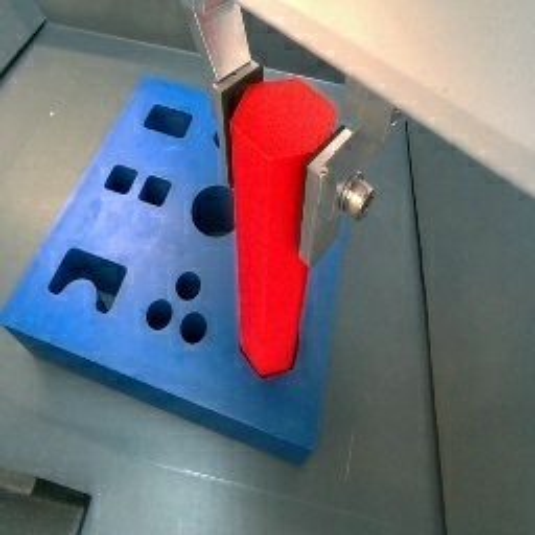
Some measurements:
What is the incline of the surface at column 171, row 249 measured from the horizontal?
1 degree

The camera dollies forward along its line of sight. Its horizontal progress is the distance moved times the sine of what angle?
33 degrees

